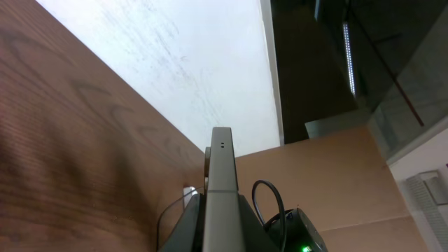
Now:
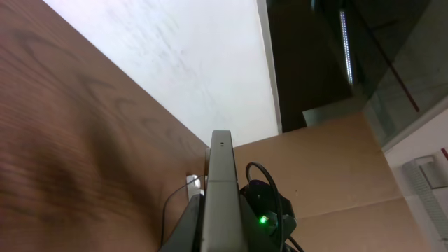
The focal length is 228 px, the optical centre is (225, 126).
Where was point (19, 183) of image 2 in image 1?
out of view
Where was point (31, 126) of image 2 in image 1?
[11, 133]
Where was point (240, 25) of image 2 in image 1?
[243, 32]
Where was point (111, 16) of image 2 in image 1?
[108, 19]
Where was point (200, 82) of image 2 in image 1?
[200, 91]
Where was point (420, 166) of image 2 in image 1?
[424, 182]
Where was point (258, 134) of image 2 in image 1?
[259, 145]
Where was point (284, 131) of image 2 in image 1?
[286, 142]
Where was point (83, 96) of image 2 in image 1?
[74, 101]
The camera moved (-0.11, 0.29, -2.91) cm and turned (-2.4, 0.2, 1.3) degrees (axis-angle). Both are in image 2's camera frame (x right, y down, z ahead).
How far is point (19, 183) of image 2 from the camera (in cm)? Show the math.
In image 1: out of view, so can't triangulate
Depth ≈ 27.5 cm
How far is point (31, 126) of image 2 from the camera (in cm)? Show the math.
In image 1: (11, 133)
Lens distortion: small
With the camera's turn undone = (11, 133) rotated by (2.4, -0.2, -1.3) degrees = (10, 128)
Shift in x = 10 - 31 = -21 px
Pixels from centre = 10 - 225 = -215 px
Depth = (focal length * move right - pixels from centre * move ahead) / shift = (228 * (-0.11) - (-215) * (-2.91)) / (-21) = (-25.08 - 625.65) / (-21) = -650.73 / (-21) = 31.0 cm
